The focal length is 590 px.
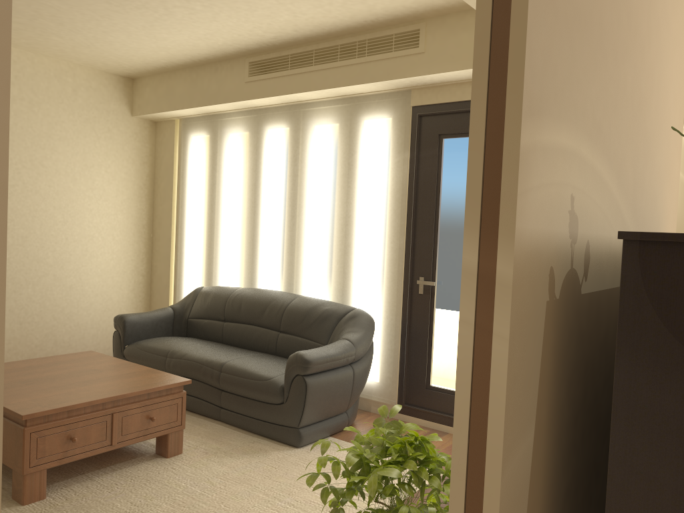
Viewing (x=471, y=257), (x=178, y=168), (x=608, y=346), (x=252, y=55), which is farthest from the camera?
(x=178, y=168)

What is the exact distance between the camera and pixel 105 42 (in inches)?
201

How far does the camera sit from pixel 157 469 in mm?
3525

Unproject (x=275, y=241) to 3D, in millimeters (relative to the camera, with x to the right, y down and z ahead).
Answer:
(-615, -139, 5480)

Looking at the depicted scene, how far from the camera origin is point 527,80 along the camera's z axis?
3.82ft

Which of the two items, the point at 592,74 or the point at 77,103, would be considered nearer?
the point at 592,74

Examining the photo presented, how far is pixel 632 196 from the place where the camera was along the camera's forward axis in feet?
6.44

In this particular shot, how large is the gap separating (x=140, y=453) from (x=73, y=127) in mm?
3562

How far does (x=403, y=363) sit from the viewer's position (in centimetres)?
467

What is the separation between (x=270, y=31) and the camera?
461 centimetres

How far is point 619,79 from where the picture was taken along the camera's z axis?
1.73 metres

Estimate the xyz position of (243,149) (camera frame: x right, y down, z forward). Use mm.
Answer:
(-953, -1037, 5731)

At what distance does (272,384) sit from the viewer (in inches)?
161

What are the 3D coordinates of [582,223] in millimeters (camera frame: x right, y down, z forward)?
(621, -85, 1526)

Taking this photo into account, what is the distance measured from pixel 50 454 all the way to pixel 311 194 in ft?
9.60

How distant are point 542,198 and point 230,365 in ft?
11.4

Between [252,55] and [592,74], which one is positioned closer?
[592,74]

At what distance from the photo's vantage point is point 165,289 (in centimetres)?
651

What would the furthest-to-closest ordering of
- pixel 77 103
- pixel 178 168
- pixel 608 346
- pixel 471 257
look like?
pixel 178 168 → pixel 77 103 → pixel 608 346 → pixel 471 257

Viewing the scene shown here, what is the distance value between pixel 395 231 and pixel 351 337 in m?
0.92

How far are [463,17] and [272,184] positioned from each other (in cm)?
229

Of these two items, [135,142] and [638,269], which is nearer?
[638,269]

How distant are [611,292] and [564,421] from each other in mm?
509
